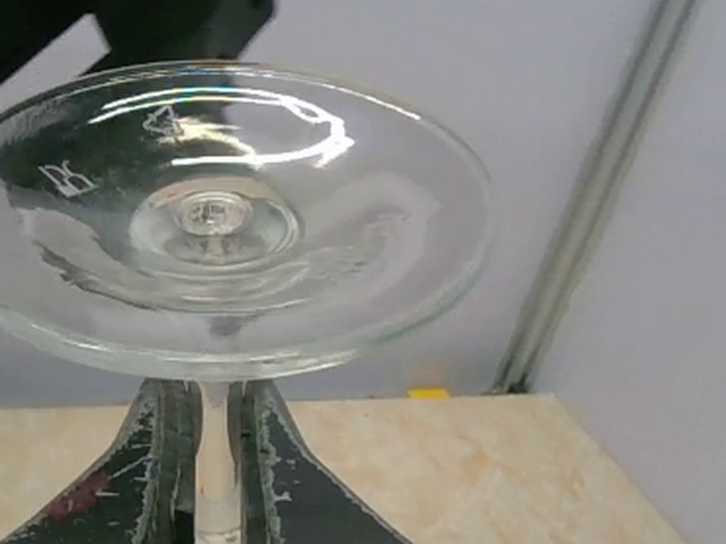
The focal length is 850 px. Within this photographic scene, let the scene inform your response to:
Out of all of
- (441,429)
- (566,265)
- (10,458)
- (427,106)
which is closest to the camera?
(10,458)

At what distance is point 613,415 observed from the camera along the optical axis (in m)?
0.90

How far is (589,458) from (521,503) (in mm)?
129

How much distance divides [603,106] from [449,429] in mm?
351

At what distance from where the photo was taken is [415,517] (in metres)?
0.73

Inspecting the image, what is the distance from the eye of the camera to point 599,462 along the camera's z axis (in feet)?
2.90

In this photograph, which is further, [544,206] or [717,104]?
[544,206]

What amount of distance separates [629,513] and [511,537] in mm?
141

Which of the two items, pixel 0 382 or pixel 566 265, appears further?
pixel 566 265

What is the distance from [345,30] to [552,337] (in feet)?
1.44

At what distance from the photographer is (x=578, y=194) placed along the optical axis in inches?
35.83

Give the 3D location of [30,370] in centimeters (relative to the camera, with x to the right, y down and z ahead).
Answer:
(-31.2, 9.3, 76.0)

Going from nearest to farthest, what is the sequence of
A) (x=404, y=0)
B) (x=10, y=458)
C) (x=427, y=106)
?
(x=10, y=458) < (x=404, y=0) < (x=427, y=106)

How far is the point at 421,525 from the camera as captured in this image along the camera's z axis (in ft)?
2.39

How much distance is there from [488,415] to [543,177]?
250 millimetres

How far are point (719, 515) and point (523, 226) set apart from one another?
324mm

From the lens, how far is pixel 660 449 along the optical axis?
33.41 inches

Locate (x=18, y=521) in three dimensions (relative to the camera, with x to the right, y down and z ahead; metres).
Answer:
(-0.256, 0.186, 0.598)

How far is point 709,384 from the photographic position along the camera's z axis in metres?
0.80

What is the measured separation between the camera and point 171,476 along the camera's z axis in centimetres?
9.9

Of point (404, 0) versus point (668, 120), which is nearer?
point (404, 0)

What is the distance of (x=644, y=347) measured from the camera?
2.839 feet

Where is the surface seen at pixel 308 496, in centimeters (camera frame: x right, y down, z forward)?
(-0.6, 2.5, 9.3)
